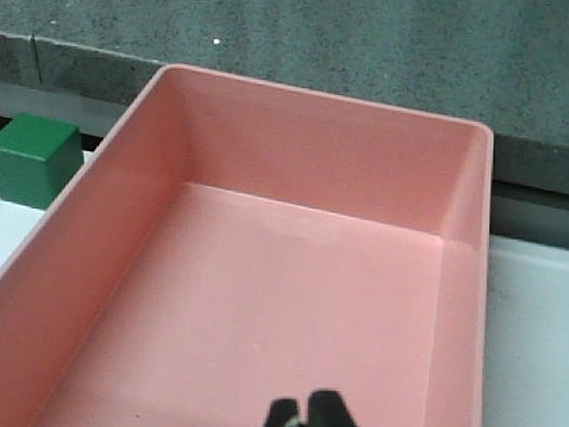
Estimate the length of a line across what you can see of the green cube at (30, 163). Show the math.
Physical size ≈ 6.7 cm
Edge pixels: (21, 204), (42, 118)
Apparent size = √((42 − 21)² + (204 − 118)²) = 89 px
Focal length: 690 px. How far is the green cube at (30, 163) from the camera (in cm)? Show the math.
Depth = focal length × physical size / apparent size = 690 × 6.7 / 89 = 51.9 cm
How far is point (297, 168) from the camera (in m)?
0.530
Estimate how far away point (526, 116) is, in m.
0.510
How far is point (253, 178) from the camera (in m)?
0.545
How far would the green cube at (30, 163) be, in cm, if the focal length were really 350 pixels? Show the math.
Depth = focal length × physical size / apparent size = 350 × 6.7 / 89 = 26.3 cm
